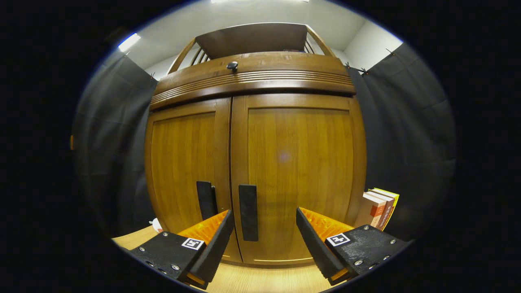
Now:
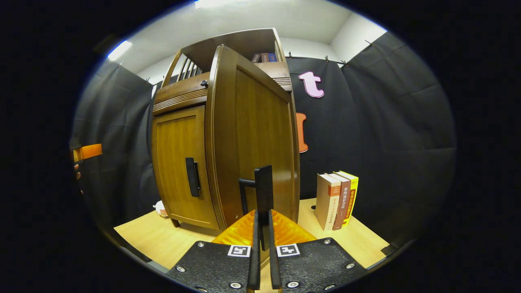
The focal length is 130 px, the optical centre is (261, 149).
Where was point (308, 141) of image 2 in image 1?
hidden
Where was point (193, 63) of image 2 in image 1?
[206, 55]
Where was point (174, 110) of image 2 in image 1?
[181, 101]
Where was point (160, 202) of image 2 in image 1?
[156, 220]
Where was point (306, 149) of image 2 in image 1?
hidden
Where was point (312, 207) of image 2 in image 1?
hidden
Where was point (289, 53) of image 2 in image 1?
hidden
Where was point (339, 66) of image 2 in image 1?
[360, 73]
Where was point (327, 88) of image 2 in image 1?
hidden
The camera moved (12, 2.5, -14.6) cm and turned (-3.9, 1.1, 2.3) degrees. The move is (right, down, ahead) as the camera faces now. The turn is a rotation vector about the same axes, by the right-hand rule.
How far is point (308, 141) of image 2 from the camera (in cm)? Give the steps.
Same point in image 1: hidden, so can't triangulate
Estimated depth ~ 90.7 cm
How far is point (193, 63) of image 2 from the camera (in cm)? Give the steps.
Same point in image 1: (206, 55)
Lens distortion: too large to triangulate
Estimated depth ~ 65.6 cm
